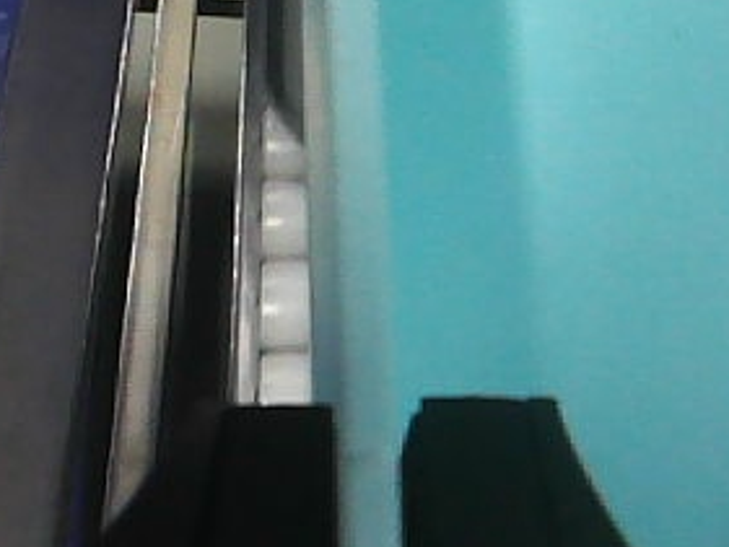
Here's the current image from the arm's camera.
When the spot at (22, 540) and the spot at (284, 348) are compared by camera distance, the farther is the spot at (284, 348).
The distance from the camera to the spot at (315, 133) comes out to 13.5 cm.
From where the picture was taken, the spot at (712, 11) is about 20.9 cm away.
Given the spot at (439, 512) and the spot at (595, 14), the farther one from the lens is the spot at (595, 14).
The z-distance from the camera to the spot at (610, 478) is 21.5 cm.
